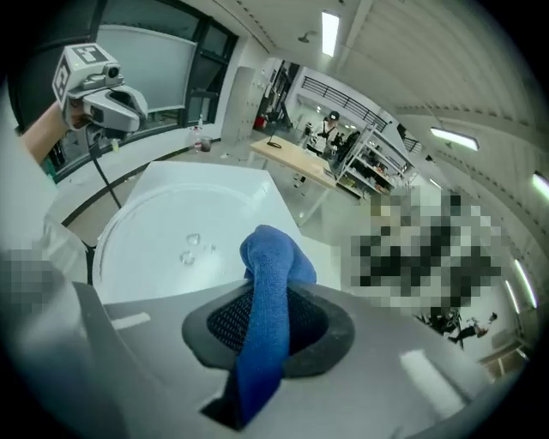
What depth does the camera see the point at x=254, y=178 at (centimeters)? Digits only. 30.0
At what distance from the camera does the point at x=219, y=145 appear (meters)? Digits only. 2.618
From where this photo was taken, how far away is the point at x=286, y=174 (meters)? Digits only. 2.679
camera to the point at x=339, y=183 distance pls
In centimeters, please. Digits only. 347.2
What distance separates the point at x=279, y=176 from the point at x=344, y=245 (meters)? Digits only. 1.736
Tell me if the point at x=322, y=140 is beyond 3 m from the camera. No
